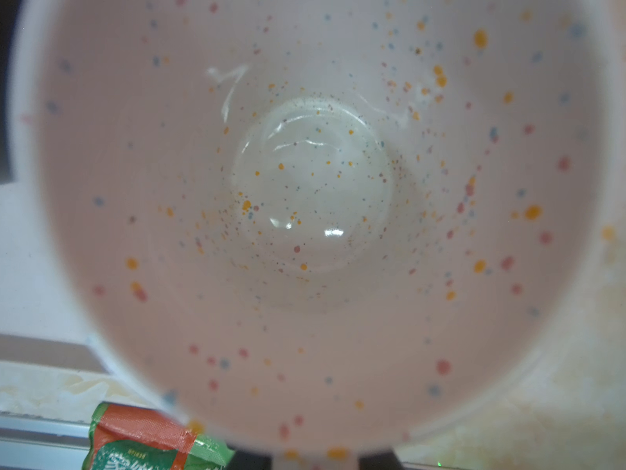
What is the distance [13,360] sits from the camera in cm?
15.6

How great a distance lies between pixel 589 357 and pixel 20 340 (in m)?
0.346

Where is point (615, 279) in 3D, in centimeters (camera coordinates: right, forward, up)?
(17.8, 15.8, -2.5)

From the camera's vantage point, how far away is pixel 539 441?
7.27 inches

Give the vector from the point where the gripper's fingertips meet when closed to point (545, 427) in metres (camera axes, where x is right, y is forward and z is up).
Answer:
(0.157, 0.085, -0.072)

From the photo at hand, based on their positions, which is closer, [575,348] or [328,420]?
[328,420]

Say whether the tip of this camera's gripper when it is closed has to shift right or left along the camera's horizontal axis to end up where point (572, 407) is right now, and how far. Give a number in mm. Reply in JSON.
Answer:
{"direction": "right", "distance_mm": 172}

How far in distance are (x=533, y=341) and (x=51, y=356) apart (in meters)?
0.228

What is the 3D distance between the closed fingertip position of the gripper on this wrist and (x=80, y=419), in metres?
0.176

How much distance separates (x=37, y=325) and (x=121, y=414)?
0.069 metres

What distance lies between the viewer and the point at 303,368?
61 millimetres

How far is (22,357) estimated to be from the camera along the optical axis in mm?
155

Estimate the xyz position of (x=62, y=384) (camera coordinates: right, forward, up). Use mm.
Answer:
(-155, 162, -86)

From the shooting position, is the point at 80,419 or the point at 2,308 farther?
the point at 80,419

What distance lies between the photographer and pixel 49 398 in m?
0.164

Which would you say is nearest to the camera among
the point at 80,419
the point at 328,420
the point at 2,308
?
the point at 328,420

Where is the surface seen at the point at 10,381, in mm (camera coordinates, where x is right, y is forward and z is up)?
(-185, 160, -83)

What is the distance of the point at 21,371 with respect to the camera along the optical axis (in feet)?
0.521

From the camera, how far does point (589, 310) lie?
0.163 m

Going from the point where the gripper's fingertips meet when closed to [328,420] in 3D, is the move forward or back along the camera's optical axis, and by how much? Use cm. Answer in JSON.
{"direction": "back", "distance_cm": 4.6}

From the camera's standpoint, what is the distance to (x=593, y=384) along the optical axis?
17.5 cm

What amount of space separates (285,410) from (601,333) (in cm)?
21.8

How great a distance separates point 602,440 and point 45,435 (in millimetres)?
371

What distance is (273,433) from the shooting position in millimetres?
48

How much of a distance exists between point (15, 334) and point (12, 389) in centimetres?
3.8

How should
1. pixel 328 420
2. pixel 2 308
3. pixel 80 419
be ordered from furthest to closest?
pixel 80 419
pixel 2 308
pixel 328 420
